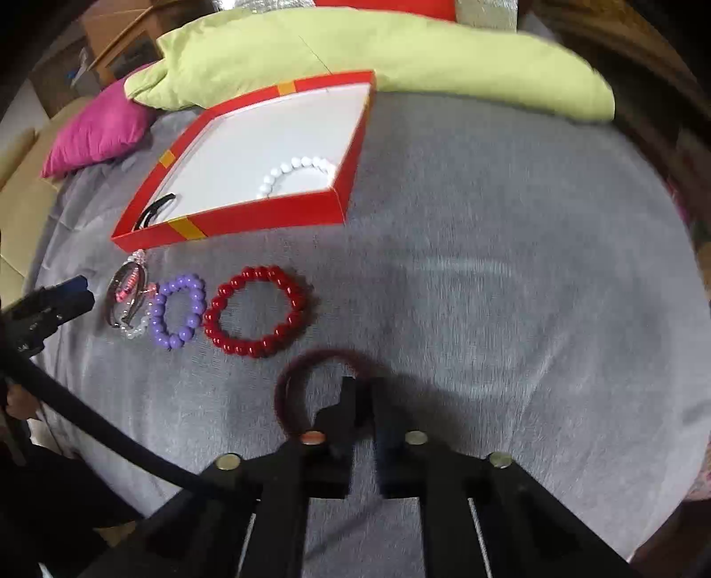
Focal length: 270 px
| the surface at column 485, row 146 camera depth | 0.20 m |
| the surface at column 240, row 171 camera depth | 0.22 m |
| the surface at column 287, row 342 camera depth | 0.14 m |
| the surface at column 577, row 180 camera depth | 0.18 m |
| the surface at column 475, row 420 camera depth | 0.11 m |
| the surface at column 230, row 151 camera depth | 0.24 m |
